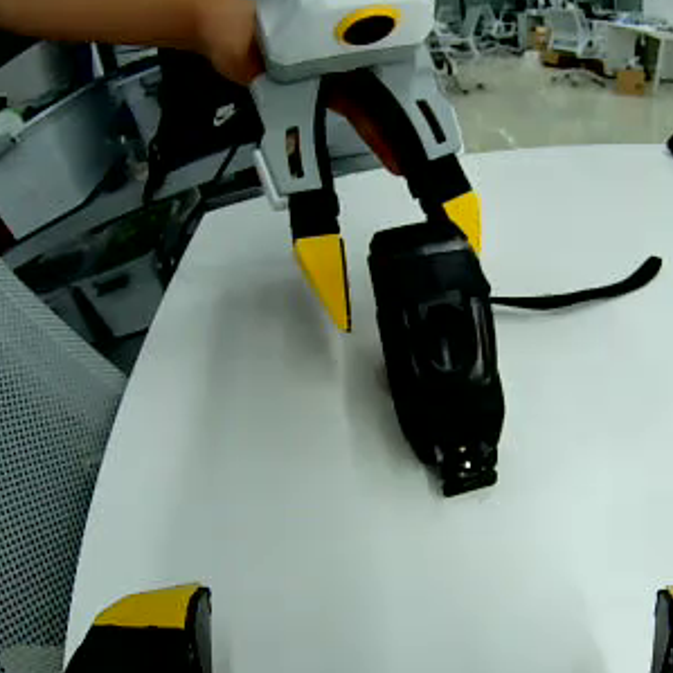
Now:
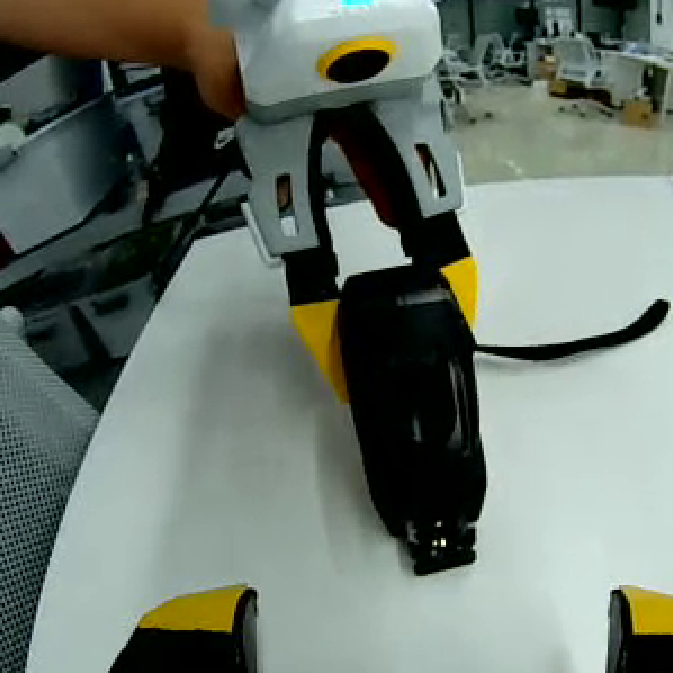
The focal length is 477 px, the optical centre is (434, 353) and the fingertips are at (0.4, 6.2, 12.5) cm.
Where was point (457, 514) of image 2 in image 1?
[480, 439]
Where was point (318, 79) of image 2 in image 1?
[335, 42]
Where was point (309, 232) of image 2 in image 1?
[314, 176]
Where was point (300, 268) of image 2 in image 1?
[305, 208]
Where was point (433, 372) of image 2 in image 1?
[457, 310]
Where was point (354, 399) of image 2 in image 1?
[384, 336]
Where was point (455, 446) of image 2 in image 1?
[477, 377]
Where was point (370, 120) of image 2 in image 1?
[373, 81]
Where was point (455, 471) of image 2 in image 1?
[477, 400]
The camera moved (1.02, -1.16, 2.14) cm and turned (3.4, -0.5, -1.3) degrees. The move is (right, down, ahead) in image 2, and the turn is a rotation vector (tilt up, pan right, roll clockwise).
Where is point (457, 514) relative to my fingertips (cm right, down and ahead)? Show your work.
In image 1: (480, 439)
Lens distortion: too large to triangulate
Depth by eye ≈ 16.7 cm
Right of the camera ≈ 0.9 cm
Down from the camera ≈ 5.9 cm
From the fingertips = (right, down, depth) − fingertips = (0.9, 5.9, 16.7) − (0.4, 6.2, 12.5) = (0.5, -0.3, 4.2) cm
Would the fingertips close on that exact spot? no
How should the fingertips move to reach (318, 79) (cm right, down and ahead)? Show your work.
In image 1: (335, 42)
Lens distortion: too large to triangulate
Depth by eye ≈ 14.7 cm
Right of the camera ≈ -4.2 cm
Down from the camera ≈ -9.8 cm
From the fingertips = (right, down, depth) − fingertips = (-4.2, -9.8, 14.7) − (0.4, 6.2, 12.5) = (-4.6, -16.0, 2.2) cm
Would the fingertips close on that exact spot? no
